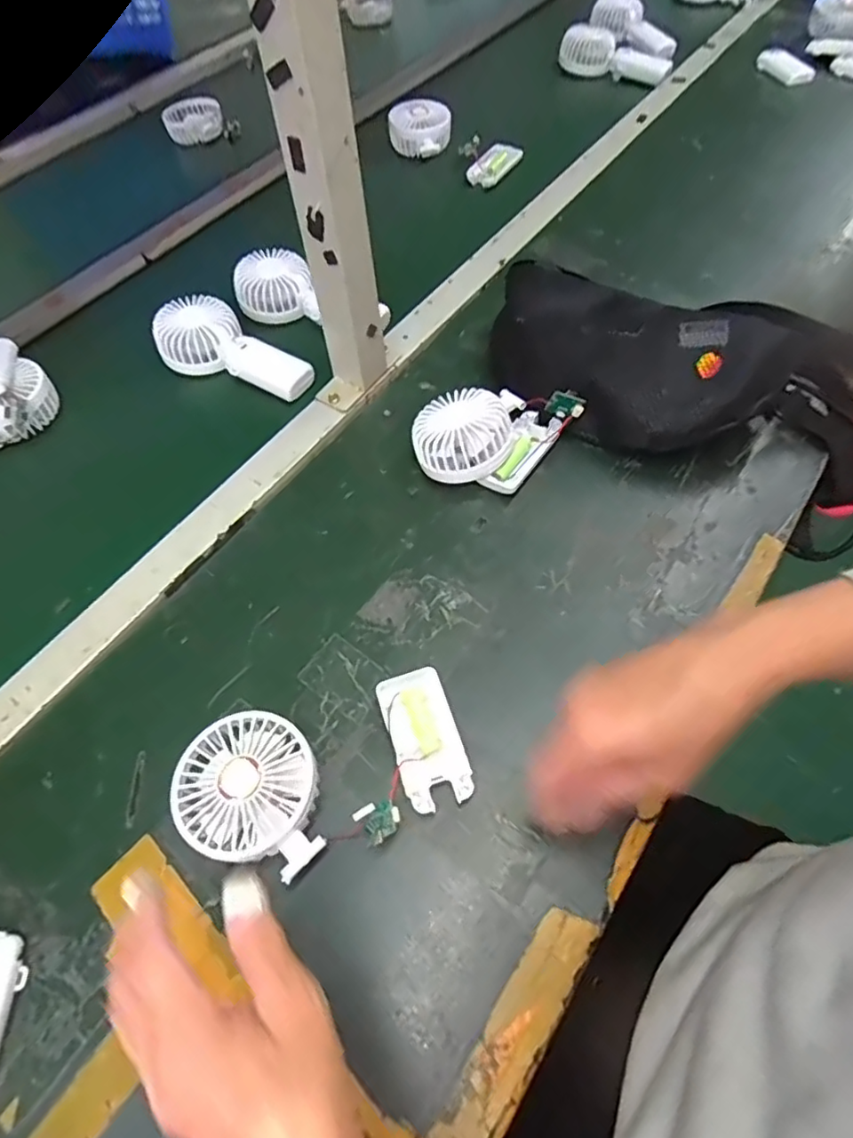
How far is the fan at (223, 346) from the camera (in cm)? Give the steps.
Edges: (151, 326), (312, 366)
Real size ~ 17.1 cm
Apparent size = sqrt((312 - 151)**2 + (366 - 326)**2) = 166 px
Focal length ~ 600 px
Depth = focal length * real size / apparent size = 600 * 17.1 / 166 = 61.8 cm
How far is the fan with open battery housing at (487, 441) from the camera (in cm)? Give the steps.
Edges: (420, 411), (578, 418)
Real size ~ 14.2 cm
Apparent size = sqrt((578 - 420)**2 + (418 - 411)**2) = 158 px
Depth = focal length * real size / apparent size = 600 * 14.2 / 158 = 53.9 cm
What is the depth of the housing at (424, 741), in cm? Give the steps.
Edges: (392, 677), (435, 812)
Real size ~ 9.8 cm
Apparent size = sqrt((435 - 392)**2 + (812 - 677)**2) = 142 px
Depth = focal length * real size / apparent size = 600 * 9.8 / 142 = 41.4 cm
